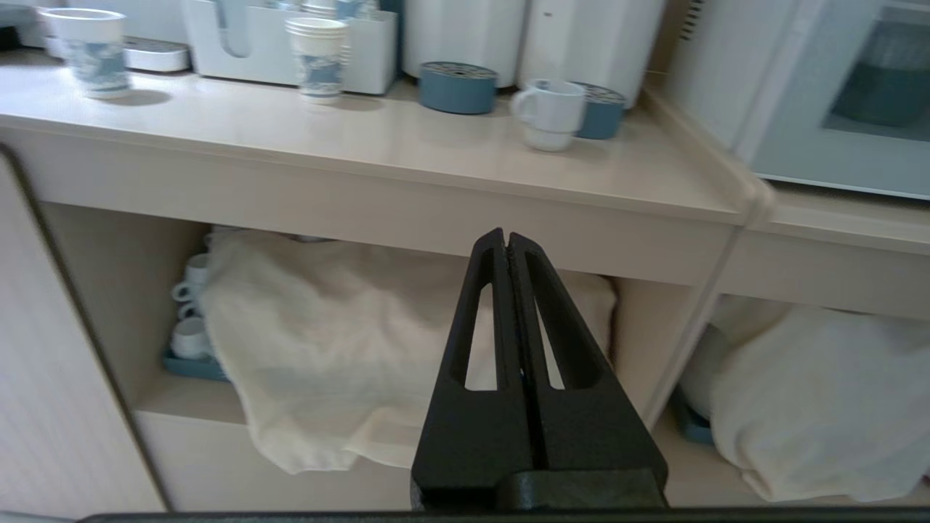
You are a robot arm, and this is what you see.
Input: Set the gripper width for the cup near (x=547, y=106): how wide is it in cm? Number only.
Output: 8.7
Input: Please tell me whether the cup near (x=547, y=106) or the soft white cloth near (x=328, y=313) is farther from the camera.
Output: soft white cloth
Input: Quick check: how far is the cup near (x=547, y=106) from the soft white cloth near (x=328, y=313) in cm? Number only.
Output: 47.4
